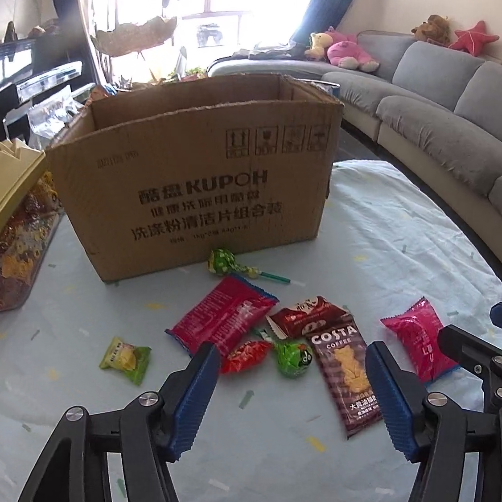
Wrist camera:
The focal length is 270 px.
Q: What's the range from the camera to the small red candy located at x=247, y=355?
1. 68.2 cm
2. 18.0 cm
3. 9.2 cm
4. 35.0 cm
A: 2
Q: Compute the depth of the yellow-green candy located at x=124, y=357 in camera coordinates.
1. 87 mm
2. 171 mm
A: 2
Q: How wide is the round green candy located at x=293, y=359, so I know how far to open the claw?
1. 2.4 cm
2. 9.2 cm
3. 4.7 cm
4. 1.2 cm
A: 1
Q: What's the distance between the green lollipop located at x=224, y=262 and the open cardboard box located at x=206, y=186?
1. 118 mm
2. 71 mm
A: 2
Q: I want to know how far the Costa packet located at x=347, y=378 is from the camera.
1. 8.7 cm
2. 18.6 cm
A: 2
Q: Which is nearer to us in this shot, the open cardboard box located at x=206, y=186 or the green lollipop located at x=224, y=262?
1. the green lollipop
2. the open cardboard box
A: 2
